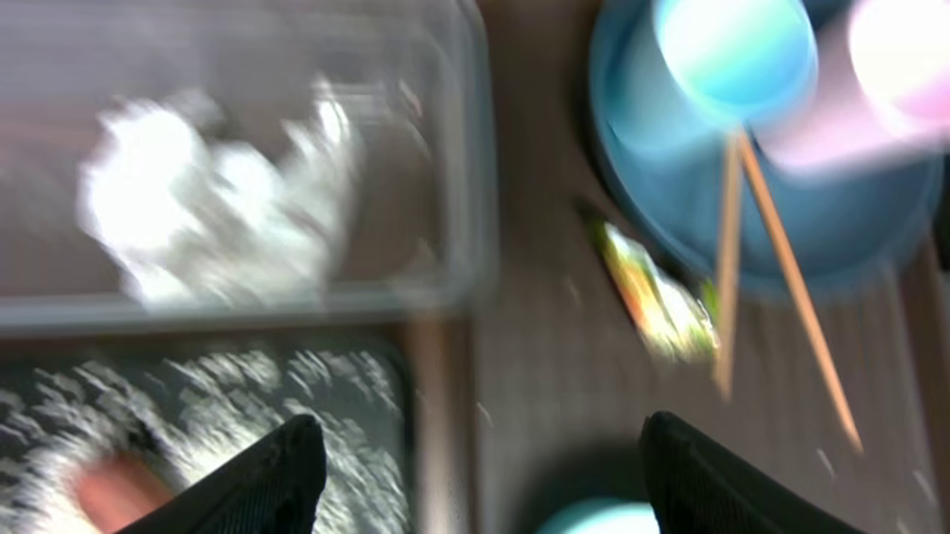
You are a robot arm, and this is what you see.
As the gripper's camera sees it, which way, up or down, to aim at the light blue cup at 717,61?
up
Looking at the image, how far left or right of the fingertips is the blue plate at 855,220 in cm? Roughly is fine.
22 centimetres right
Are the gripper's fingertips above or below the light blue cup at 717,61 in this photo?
below
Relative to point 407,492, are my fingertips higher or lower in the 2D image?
higher
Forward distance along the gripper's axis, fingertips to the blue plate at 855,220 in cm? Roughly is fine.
approximately 19 centimetres
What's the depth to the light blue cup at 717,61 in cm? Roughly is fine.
approximately 23 centimetres
